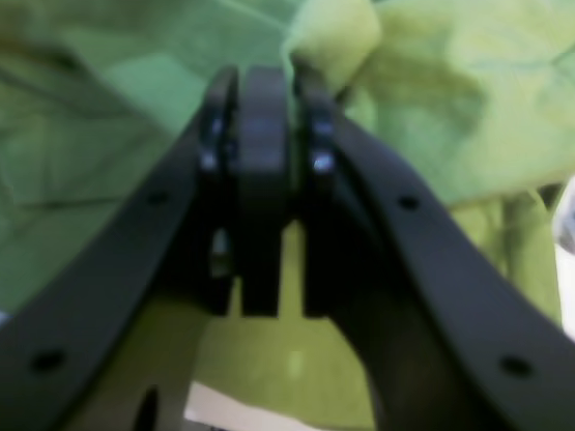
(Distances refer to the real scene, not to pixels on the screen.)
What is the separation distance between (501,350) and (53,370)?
0.046 m

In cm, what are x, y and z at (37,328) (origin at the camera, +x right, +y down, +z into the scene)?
(-2.7, 1.2, 6.3)

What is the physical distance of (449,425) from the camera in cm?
6.4

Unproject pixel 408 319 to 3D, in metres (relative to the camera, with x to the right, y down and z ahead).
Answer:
(0.015, 0.012, 0.070)

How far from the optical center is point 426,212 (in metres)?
0.081

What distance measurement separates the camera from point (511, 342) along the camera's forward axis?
6.2cm

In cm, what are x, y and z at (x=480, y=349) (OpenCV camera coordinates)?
(2.0, 1.4, 6.1)

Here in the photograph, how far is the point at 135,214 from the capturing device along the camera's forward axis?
0.081 meters

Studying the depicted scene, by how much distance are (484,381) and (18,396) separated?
0.044 m

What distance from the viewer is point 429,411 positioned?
6.8 cm

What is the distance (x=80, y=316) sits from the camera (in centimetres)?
6.4

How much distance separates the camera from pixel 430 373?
66 mm

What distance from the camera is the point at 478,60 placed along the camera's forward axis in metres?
0.151

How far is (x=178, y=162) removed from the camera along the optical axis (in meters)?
0.091
